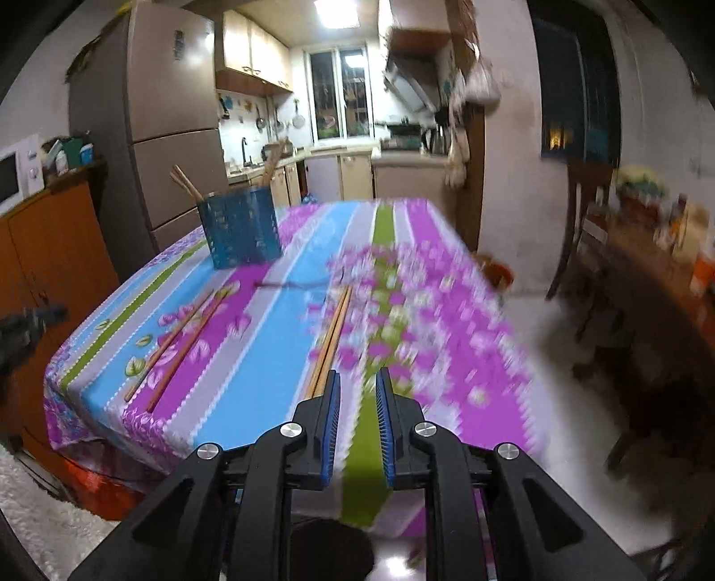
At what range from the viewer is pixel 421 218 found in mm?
633

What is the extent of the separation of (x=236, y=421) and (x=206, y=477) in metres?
0.18

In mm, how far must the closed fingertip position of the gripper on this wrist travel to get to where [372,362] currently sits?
133

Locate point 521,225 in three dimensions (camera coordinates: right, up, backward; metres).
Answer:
(0.954, 0.459, -1.332)

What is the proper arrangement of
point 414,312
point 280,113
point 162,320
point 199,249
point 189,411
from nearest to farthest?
point 189,411
point 414,312
point 162,320
point 199,249
point 280,113

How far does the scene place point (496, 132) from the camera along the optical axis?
106.0 cm

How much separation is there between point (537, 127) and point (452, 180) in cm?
61.7

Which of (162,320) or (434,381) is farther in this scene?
(162,320)

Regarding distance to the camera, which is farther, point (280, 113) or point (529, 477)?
point (280, 113)

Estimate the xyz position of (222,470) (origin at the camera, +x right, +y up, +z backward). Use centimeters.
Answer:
(-3.8, -4.7, -6.1)

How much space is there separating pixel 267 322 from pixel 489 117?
1.41 meters

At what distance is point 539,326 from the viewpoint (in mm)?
1333

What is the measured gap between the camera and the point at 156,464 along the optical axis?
0.804 ft

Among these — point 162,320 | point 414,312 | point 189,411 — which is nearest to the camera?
point 189,411

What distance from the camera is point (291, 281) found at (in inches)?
16.17

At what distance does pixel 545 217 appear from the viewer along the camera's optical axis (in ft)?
4.21

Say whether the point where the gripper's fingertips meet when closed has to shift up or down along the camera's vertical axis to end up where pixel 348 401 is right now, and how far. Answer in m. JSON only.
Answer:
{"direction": "down", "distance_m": 0.046}

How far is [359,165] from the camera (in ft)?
9.07

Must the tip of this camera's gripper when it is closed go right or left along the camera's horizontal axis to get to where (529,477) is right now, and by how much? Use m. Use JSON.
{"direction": "right", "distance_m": 0.046}

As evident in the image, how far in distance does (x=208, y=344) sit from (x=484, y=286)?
0.37 metres

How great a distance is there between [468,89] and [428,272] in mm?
1194

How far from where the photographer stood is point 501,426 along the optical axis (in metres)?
0.18

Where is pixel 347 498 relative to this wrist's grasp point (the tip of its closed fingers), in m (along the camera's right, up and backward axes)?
(-0.007, -0.114, -0.047)

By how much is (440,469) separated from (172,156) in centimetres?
123.8

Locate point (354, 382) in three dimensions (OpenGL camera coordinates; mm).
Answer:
(-2, -70, -242)

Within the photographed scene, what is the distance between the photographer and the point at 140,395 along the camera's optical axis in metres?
0.23

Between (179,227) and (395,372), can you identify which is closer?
(395,372)
